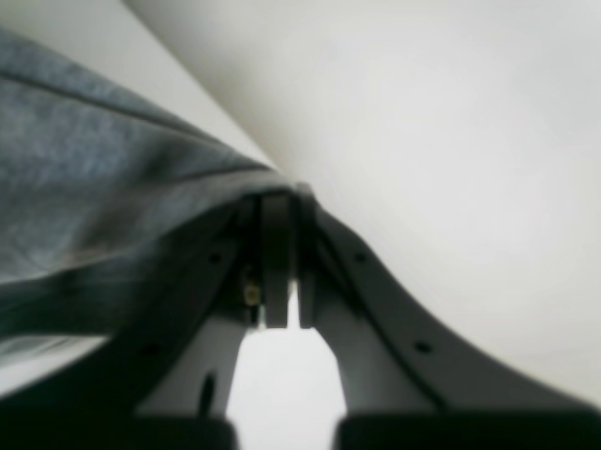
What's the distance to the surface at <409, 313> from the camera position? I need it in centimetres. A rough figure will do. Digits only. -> 7
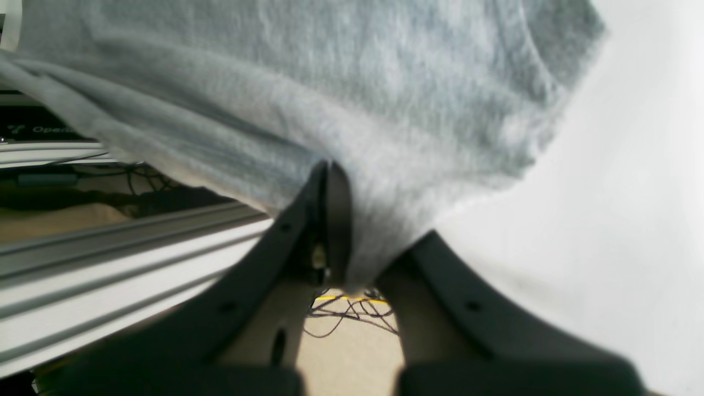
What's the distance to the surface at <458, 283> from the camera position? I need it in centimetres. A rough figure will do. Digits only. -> 6
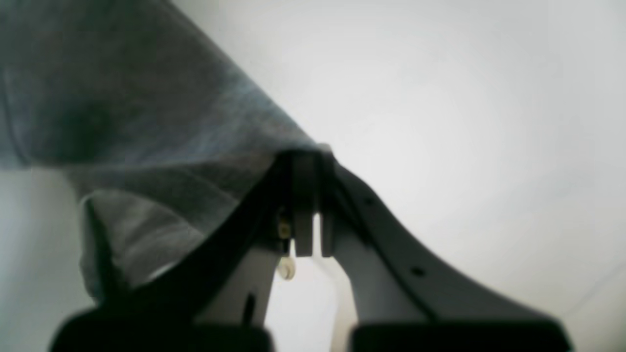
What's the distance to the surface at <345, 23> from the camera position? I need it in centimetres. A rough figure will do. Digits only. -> 17
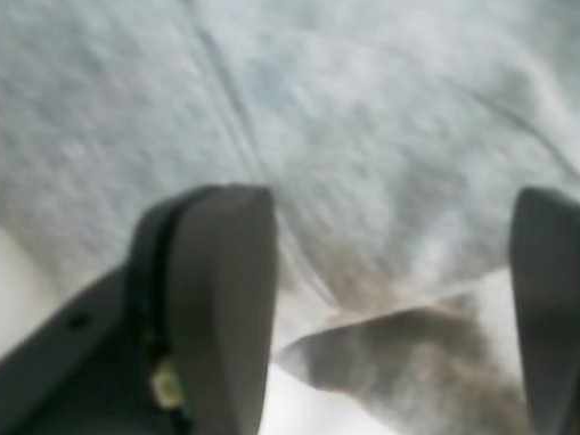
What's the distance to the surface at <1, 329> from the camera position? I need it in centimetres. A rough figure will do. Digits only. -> 21
